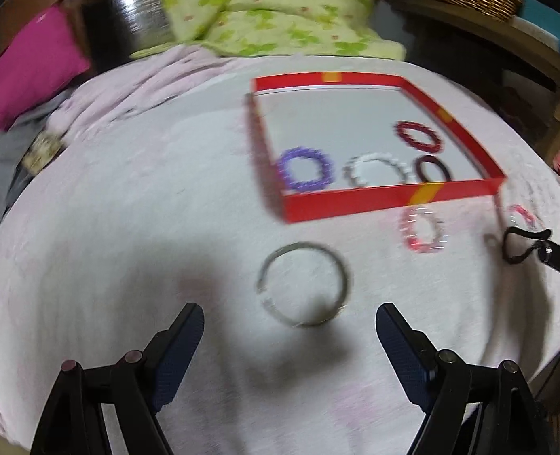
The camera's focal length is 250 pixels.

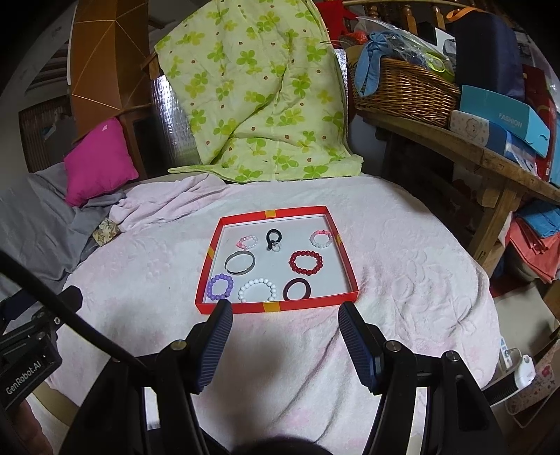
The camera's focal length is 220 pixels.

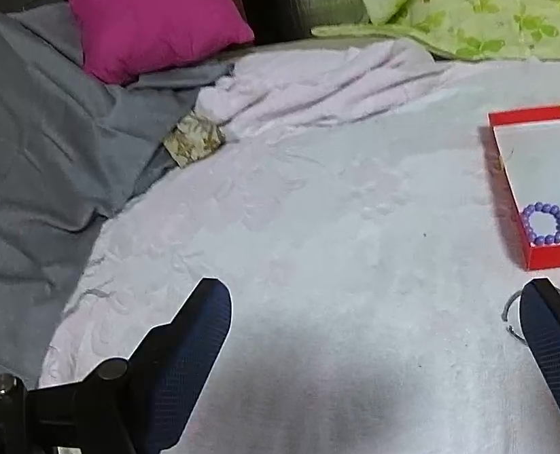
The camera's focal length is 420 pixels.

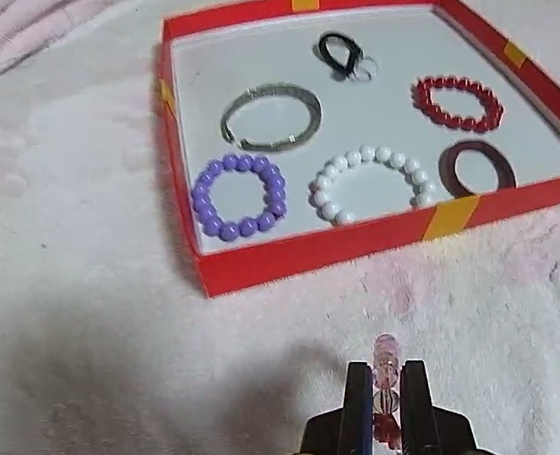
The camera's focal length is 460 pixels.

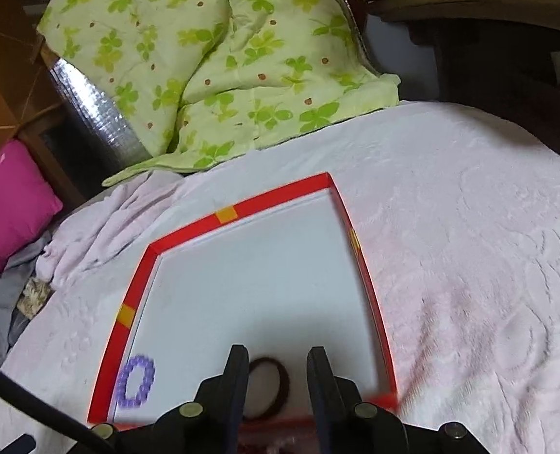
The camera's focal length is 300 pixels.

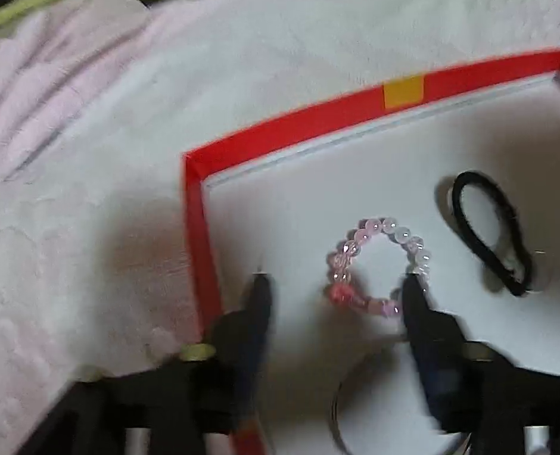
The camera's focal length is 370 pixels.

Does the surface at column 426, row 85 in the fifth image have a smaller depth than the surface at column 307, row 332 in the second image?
No.
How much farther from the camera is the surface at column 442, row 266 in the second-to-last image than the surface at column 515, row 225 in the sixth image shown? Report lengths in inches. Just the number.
3.1
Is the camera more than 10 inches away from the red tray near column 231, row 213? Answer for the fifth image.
Yes.
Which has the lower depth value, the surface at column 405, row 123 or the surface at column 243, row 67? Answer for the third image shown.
surface at column 405, row 123
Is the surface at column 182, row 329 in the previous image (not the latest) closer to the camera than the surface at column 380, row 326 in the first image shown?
No.
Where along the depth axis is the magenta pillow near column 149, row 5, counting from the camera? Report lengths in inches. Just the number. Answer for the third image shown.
31.1
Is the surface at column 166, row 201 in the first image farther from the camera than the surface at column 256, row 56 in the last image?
No.
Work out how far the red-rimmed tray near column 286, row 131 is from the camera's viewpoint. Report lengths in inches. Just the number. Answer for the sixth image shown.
7.4
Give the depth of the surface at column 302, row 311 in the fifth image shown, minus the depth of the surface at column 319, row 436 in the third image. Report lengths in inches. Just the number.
-2.7
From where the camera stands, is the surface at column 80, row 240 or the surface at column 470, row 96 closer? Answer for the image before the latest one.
surface at column 80, row 240
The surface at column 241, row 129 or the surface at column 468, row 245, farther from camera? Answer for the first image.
surface at column 241, row 129
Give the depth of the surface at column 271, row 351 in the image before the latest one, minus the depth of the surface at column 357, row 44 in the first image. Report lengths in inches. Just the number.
-12.7
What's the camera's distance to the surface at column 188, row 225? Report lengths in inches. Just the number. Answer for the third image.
22.9
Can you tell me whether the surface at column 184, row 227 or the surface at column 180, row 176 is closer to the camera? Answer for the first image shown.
surface at column 184, row 227
